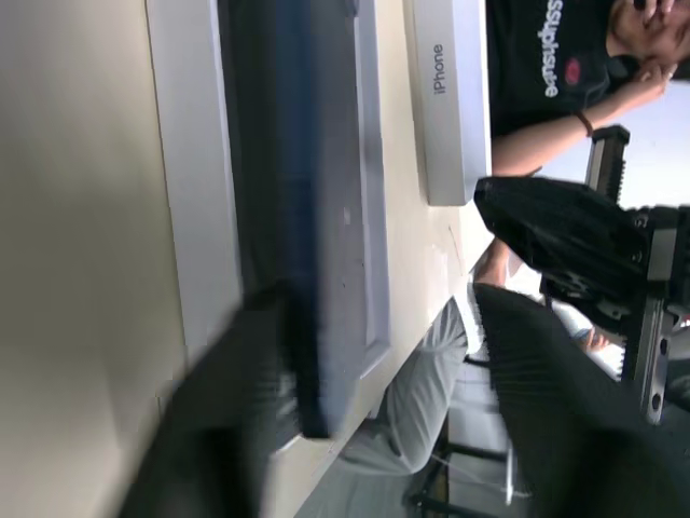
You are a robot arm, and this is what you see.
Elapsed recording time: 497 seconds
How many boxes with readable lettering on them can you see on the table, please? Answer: One
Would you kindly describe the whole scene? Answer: A dark gripper is holding a thin, dark blue object over an open, pale tray or box on a light tabletop. A white box with printed lettering sits nearby. Beyond the table there is a person in a black printed T-shirt, along with a leg in grey trousers and some mechanical equipment.
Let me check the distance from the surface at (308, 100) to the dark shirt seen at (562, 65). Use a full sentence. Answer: The real-world distance between the surface at (308, 100) and the dark shirt seen at (562, 65) is approximately 939 millimeters.
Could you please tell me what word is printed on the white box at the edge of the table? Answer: The word "iPhone"
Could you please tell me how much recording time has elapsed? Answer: The elapsed recording time is 497 seconds.
